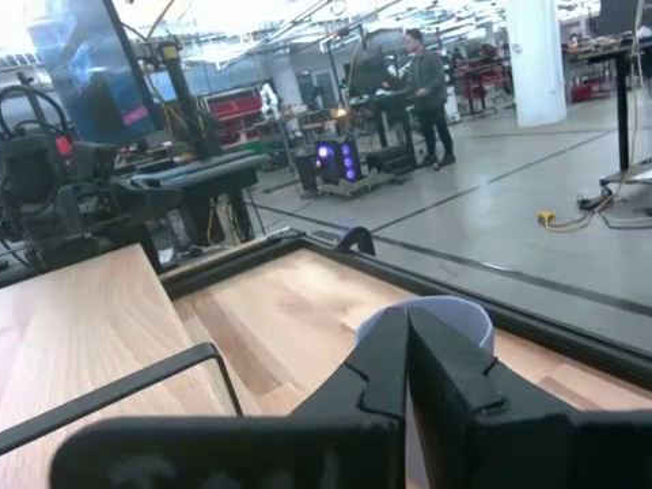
The spot at pixel (x=454, y=420) appears at a camera distance of 0.07m.
Weighing the spot at pixel (x=147, y=90) against the spot at pixel (x=577, y=268) for camera distance, the nearer is the spot at pixel (x=147, y=90).
Along the camera's viewing axis, the spot at pixel (x=596, y=170) is 3.66m out.
Between the spot at pixel (x=299, y=68) and the spot at pixel (x=431, y=450), the lens is nearest to the spot at pixel (x=431, y=450).
The estimated depth of the spot at pixel (x=330, y=224) from the camera is 4.10m.
